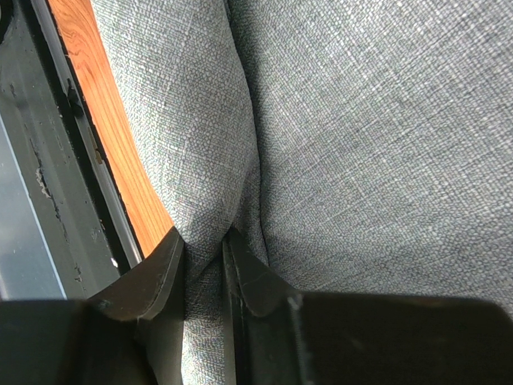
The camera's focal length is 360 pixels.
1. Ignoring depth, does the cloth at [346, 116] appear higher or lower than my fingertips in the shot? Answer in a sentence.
In the shot, the cloth at [346, 116] appears higher than the fingertips.
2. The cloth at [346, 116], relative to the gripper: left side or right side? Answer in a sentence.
Pretty sure it's right.
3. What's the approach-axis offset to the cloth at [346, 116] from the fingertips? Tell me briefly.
Roughly 0.7 centimeters ahead of the tips.
